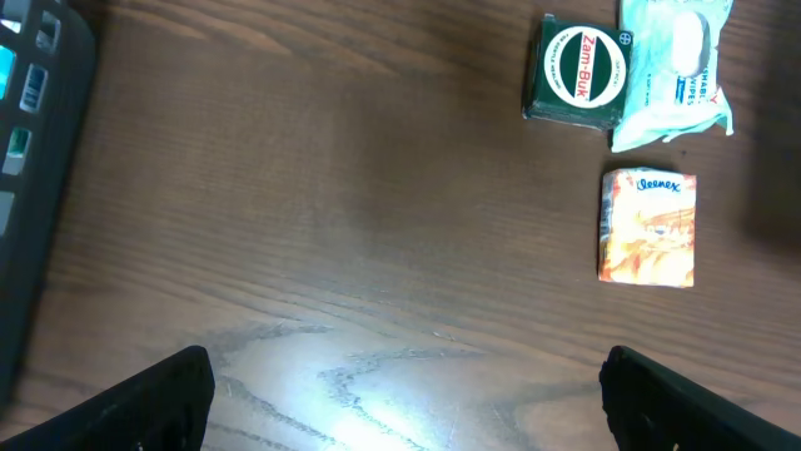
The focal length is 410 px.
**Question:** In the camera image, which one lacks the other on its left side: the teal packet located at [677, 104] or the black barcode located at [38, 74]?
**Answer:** the black barcode

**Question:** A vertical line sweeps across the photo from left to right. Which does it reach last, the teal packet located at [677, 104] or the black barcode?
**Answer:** the teal packet

